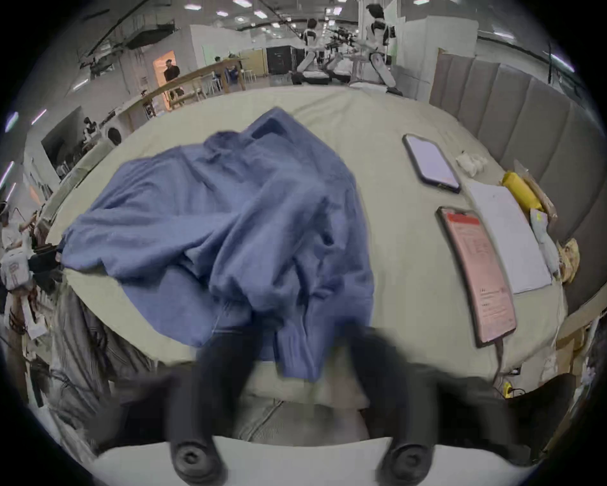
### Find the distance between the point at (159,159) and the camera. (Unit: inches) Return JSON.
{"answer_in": 10.7}

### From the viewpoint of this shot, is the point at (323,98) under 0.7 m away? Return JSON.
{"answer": true}

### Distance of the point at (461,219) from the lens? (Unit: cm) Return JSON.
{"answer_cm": 16.7}

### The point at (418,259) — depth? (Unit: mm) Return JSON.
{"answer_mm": 150}

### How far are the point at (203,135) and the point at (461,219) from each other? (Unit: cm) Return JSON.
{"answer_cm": 51.9}

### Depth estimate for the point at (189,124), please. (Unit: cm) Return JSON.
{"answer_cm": 44.4}

